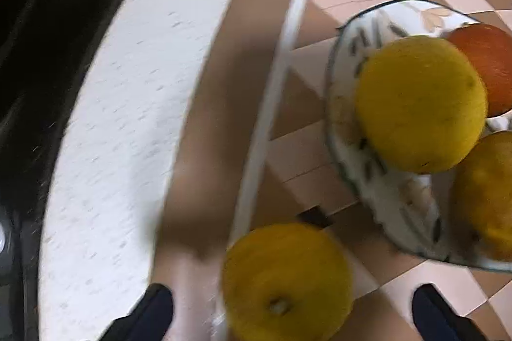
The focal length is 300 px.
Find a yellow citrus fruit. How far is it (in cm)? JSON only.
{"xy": [287, 276], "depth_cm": 10.2}
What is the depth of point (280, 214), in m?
0.16
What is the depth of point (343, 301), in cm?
11.3
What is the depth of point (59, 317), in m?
0.15
